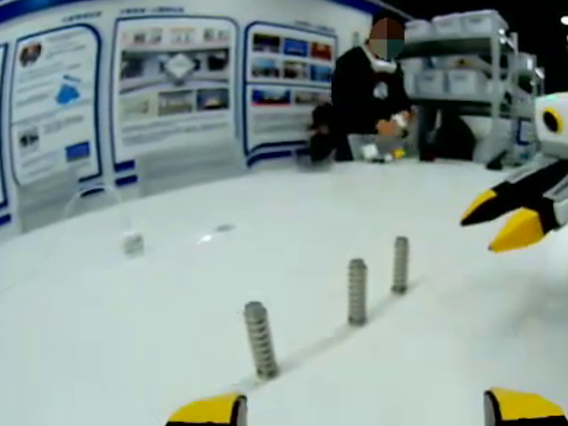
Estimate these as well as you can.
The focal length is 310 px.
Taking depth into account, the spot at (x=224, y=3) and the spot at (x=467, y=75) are 81.6 in apart.
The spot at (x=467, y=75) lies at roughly 83.7 in from the camera.
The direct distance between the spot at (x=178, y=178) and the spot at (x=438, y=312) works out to 40.3 in.
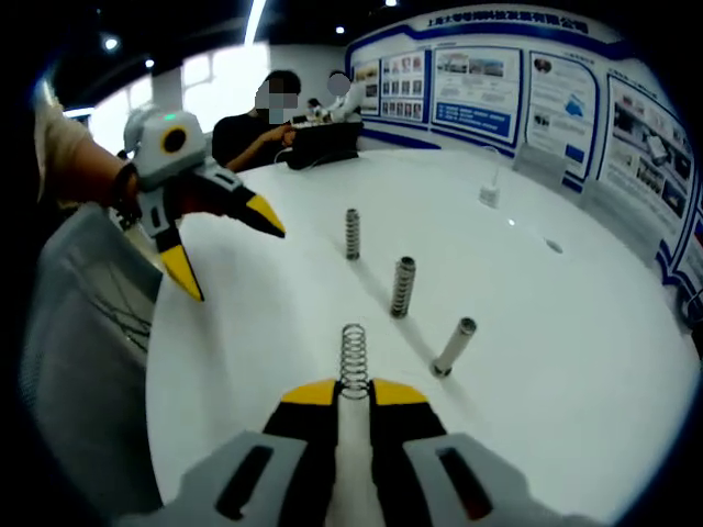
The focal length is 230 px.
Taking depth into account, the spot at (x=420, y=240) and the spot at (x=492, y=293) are 4.7 in apart.
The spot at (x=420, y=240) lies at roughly 11.6 in from the camera.
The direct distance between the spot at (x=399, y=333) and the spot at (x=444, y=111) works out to 113.8 in.
